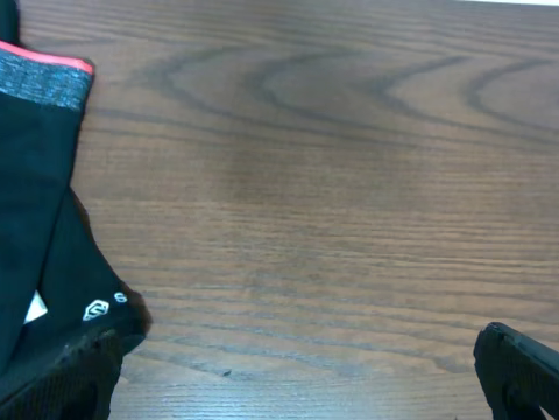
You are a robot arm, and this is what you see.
Measured from the fingertips in the gripper frame, the grey garment at <44, 83> lies 21.1cm left, 3.0cm up and 25.3cm forward.
